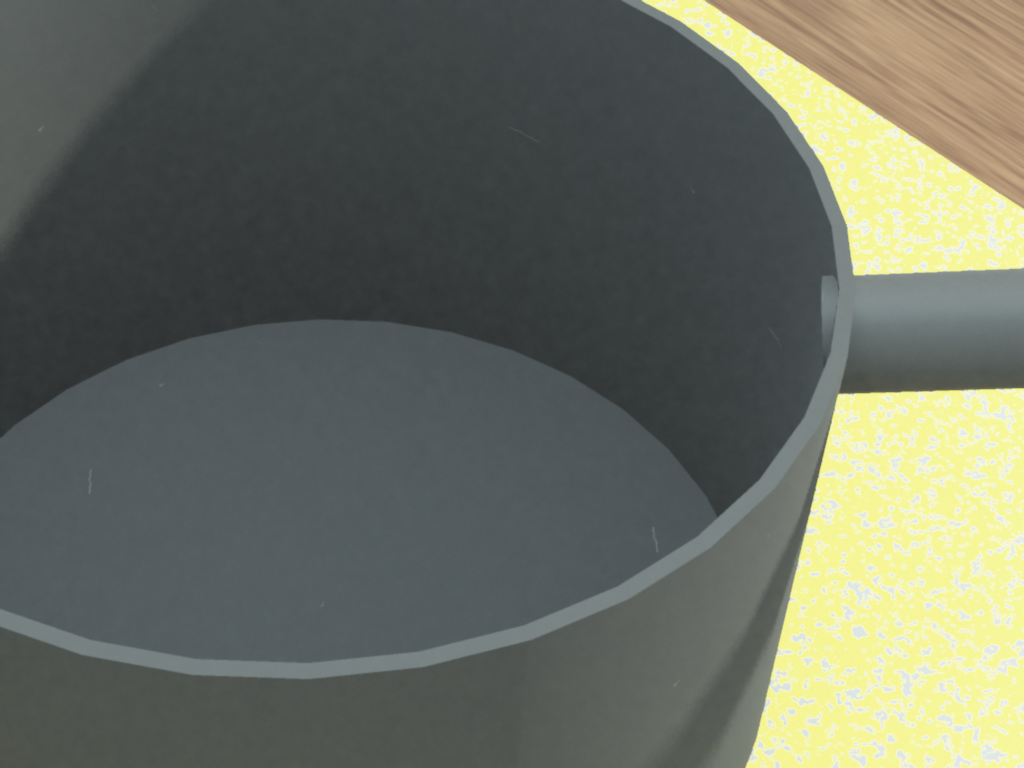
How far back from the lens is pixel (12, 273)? 493 millimeters
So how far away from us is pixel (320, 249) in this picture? 531 millimeters
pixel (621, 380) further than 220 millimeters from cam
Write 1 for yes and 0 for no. 1
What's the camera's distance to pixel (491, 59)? 485 millimeters
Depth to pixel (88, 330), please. 521 millimeters
